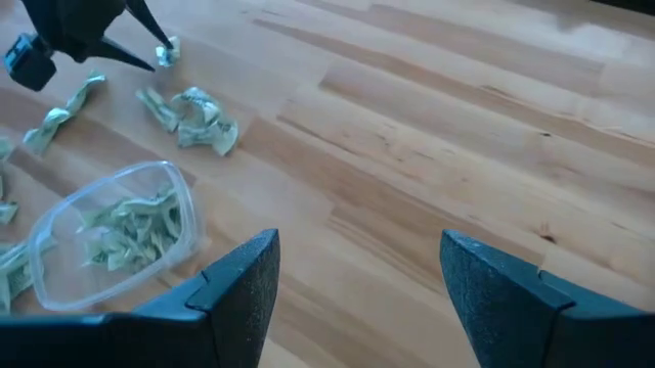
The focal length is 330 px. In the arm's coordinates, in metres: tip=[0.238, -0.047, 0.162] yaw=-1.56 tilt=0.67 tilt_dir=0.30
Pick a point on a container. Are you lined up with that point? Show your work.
Container: at (76, 282)
Going straight down, the gripper lands at: (394, 263)
Error right in the picture ≈ -0.304 m
Error up in the picture ≈ -0.018 m
Picture right, in the arm's axes = (cos(yaw), sin(yaw)) = (cos(-1.56), sin(-1.56)) = (0.011, -1.000)
Picture up, in the arm's axes = (-sin(yaw), cos(yaw)) = (1.000, 0.011)
Move = error right × picture right + error up × picture up = -0.304 × (0.011, -1.000) + (-0.018) × (1.000, 0.011) = (-0.021, 0.304) m
Goal = tip + move = (0.238, -0.047) + (-0.021, 0.304) = (0.217, 0.257) m
Length of the move = √((-0.021)² + 0.304²) = 0.305 m
Lined up (within 0.02 m)? 0.305 ≥ 0.02, so no
